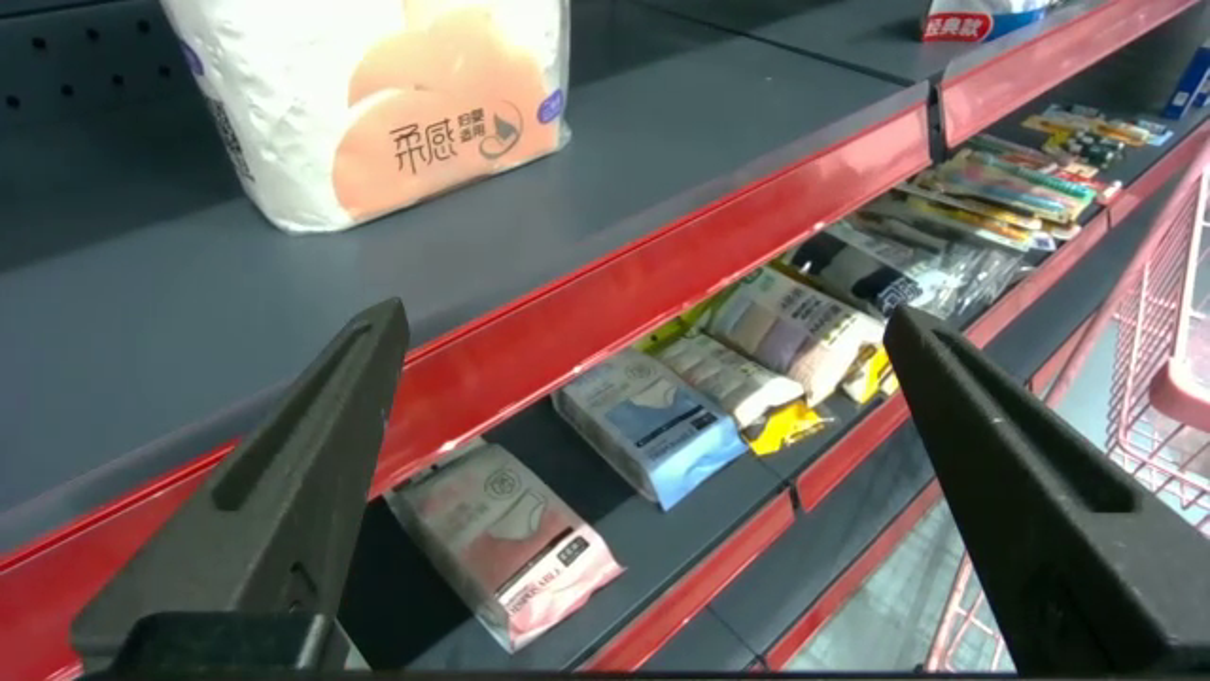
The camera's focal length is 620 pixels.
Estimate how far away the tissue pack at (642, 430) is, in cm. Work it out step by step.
Physical span ≈ 12.6 cm
Endpoints: (610, 464), (686, 384)
Span in the image = √((686 - 610)² + (464 - 384)²) = 110 px
Distance = focal length × physical span / span in the image = 620 × 12.6 / 110 = 71.0 cm
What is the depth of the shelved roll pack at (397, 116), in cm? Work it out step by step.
Physical span ≈ 14.9 cm
Endpoints: (214, 116), (560, 116)
Span in the image = 560 - 214 = 346 px
Distance = focal length × physical span / span in the image = 620 × 14.9 / 346 = 26.7 cm
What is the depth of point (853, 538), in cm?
104.3
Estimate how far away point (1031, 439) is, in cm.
9.4
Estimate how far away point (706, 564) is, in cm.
62.2
